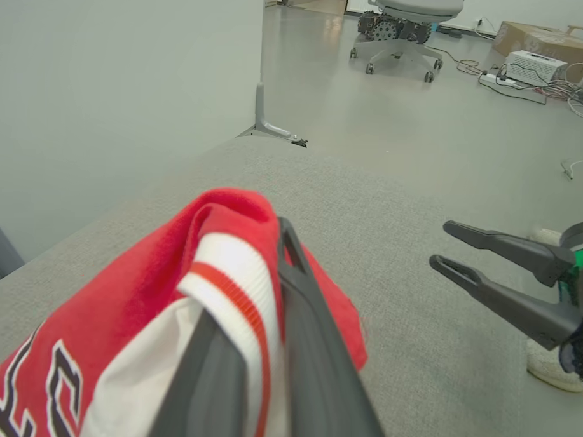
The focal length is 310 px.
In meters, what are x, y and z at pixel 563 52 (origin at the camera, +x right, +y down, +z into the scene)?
(1.701, -1.041, 2.016)

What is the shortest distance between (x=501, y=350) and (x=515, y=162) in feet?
4.014

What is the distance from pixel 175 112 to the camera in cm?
78.9

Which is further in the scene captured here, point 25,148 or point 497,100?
point 497,100

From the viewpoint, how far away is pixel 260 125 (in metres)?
1.161

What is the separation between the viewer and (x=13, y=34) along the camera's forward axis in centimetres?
41.2

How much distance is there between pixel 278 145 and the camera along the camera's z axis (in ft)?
1.805

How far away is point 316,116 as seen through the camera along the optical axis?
1410 mm

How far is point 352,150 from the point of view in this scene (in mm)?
1227

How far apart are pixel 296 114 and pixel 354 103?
32.6 cm

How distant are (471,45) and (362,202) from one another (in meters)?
2.839

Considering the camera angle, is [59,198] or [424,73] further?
[424,73]

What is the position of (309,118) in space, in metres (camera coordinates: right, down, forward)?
(0.081, -0.449, 1.396)

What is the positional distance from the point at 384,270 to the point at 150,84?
0.649 m

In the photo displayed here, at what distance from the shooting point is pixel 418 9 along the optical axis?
1.579m

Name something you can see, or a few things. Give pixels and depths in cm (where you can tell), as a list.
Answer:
- wheeled office chair [403, 11]: 161.6 cm
- garment [136, 322]

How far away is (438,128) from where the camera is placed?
1.437 m

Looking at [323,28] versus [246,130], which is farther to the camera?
[323,28]
